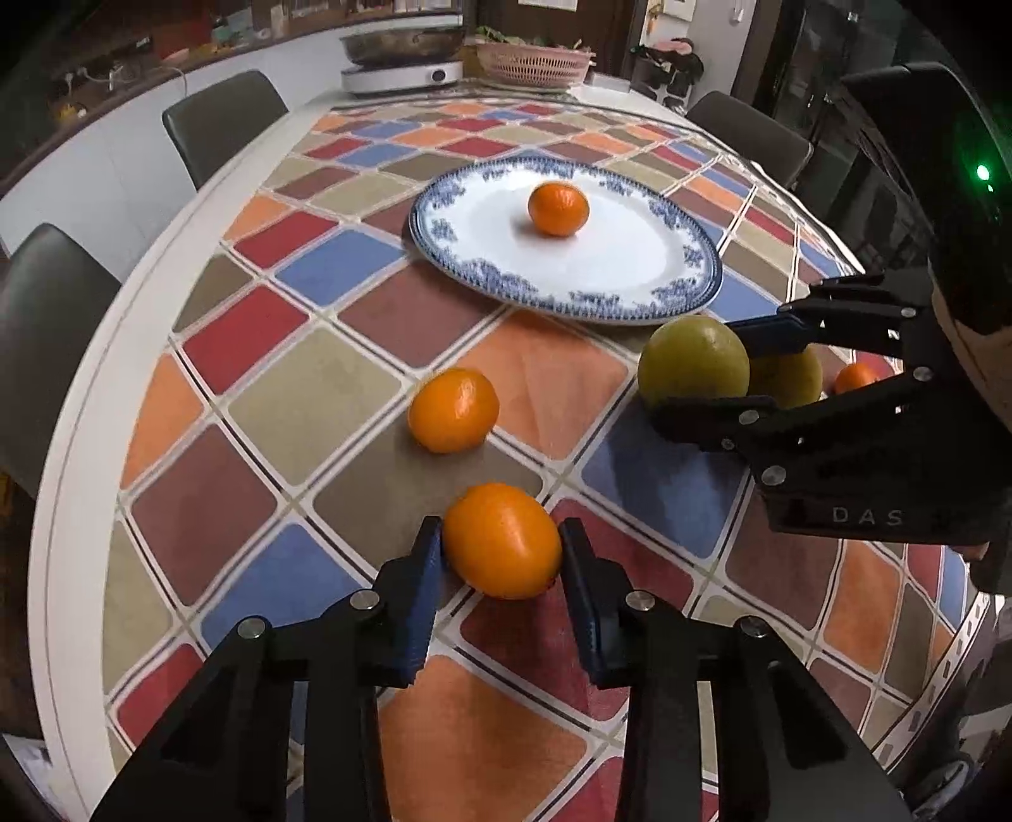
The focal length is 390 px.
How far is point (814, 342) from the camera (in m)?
0.121
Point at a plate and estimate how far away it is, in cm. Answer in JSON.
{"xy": [641, 263], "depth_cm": 22.9}
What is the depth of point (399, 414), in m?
0.163
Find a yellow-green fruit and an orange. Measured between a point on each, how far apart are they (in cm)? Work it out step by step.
Yellow-green fruit: pixel (694, 355), depth: about 13.1 cm
Orange: pixel (500, 540), depth: about 10.0 cm
Difference in the image plane: about 9.2 cm
Depth difference = 13.1 - 10.0 = 3.1 cm
Straight-line distance = sqrt(difference in the image plane^2 + depth difference^2) = sqrt(9.2^2 + 3.1^2) = 9.7 cm
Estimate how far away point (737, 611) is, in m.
0.127
